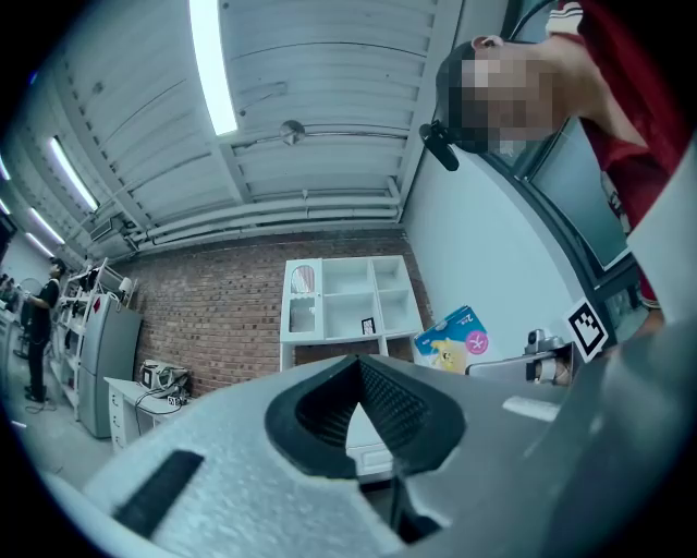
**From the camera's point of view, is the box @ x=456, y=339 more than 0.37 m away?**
No.

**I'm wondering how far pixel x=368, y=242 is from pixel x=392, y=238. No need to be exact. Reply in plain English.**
distance from pixel x=392, y=238 to pixel x=368, y=242 is roughly 0.3 m

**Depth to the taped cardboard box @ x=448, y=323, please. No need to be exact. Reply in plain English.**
This image doesn't seem to have a taped cardboard box in it.

